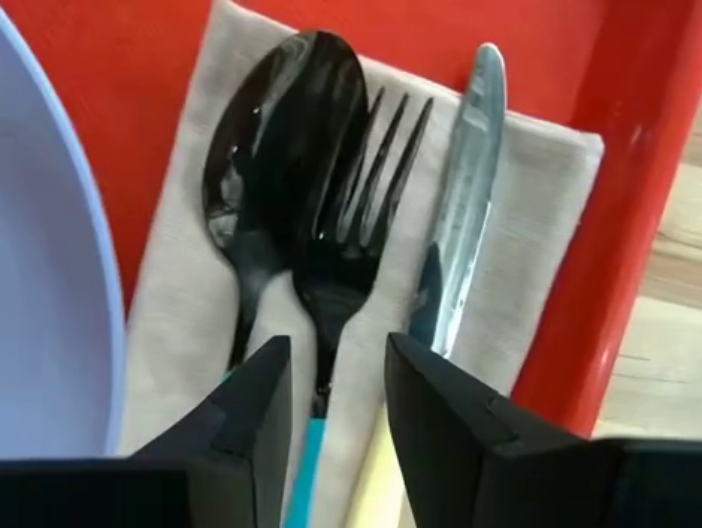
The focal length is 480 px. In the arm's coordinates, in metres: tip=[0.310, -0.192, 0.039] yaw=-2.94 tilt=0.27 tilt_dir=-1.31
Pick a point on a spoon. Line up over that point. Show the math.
Spoon: pixel (299, 102)
Where the gripper would land: (326, 322)
Offset right in the picture ≈ -0.008 m
Offset up in the picture ≈ 0.061 m
Picture right, in the arm's axes = (cos(yaw), sin(yaw)) = (cos(-2.94), sin(-2.94)) = (-0.980, -0.200)
Picture up, in the arm's axes = (-sin(yaw), cos(yaw)) = (0.200, -0.980)
Move = offset right × picture right + offset up × picture up = -0.008 × (-0.980, -0.200) + 0.061 × (0.200, -0.980) = (0.020, -0.058) m
Target = tip + move = (0.310, -0.192) + (0.020, -0.058) = (0.330, -0.250) m
Length of the move = √(0.020² + (-0.058)²) = 0.061 m
Already lined up (within 0.02 m)? 0.061 ≥ 0.02, so no
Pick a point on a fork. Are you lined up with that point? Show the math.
Fork: pixel (342, 246)
Where the gripper would land: (326, 322)
Offset right in the picture ≈ 0.004 m
Offset up in the picture ≈ 0.023 m
Picture right, in the arm's axes = (cos(yaw), sin(yaw)) = (cos(-2.94), sin(-2.94)) = (-0.980, -0.200)
Picture up, in the arm's axes = (-sin(yaw), cos(yaw)) = (0.200, -0.980)
Move = offset right × picture right + offset up × picture up = 0.004 × (-0.980, -0.200) + 0.023 × (0.200, -0.980) = (0.001, -0.023) m
Target = tip + move = (0.310, -0.192) + (0.001, -0.023) = (0.311, -0.215) m
Length of the move = √(0.001² + (-0.023)²) = 0.023 m
Lined up (within 0.02 m)? 0.023 ≥ 0.02, so no
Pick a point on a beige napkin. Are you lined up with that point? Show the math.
Beige napkin: pixel (185, 293)
Where the gripper would land: (326, 322)
Offset right in the picture ≈ -0.041 m
Offset up in the picture ≈ 0.008 m
Picture right, in the arm's axes = (cos(yaw), sin(yaw)) = (cos(-2.94), sin(-2.94)) = (-0.980, -0.200)
Picture up, in the arm's axes = (-sin(yaw), cos(yaw)) = (0.200, -0.980)
Move = offset right × picture right + offset up × picture up = -0.041 × (-0.980, -0.200) + 0.008 × (0.200, -0.980) = (0.042, 0.000) m
Target = tip + move = (0.310, -0.192) + (0.042, 0.000) = (0.352, -0.192) m
Length of the move = √(0.042² + 0.000²) = 0.042 m
Lined up (within 0.02 m)? 0.042 ≥ 0.02, so no
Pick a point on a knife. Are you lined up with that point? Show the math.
Knife: pixel (468, 177)
Where the gripper would land: (326, 322)
Offset right in the picture ≈ 0.040 m
Offset up in the picture ≈ 0.042 m
Picture right, in the arm's axes = (cos(yaw), sin(yaw)) = (cos(-2.94), sin(-2.94)) = (-0.980, -0.200)
Picture up, in the arm's axes = (-sin(yaw), cos(yaw)) = (0.200, -0.980)
Move = offset right × picture right + offset up × picture up = 0.040 × (-0.980, -0.200) + 0.042 × (0.200, -0.980) = (-0.031, -0.049) m
Target = tip + move = (0.310, -0.192) + (-0.031, -0.049) = (0.279, -0.241) m
Length of the move = √((-0.031)² + (-0.049)²) = 0.058 m
Lined up (within 0.02 m)? 0.058 ≥ 0.02, so no
